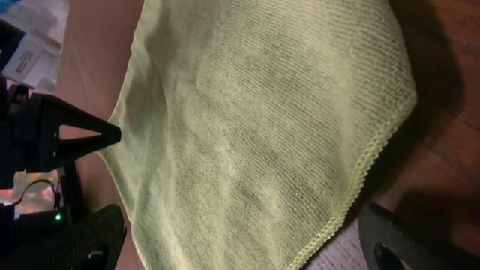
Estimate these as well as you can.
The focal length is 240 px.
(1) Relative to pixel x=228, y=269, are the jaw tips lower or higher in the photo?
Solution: higher
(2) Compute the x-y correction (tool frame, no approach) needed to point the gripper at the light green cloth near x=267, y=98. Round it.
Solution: right 2 centimeters, up 3 centimeters
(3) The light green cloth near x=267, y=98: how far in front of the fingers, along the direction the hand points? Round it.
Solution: 7 centimeters
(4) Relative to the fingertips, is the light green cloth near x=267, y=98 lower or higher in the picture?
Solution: higher
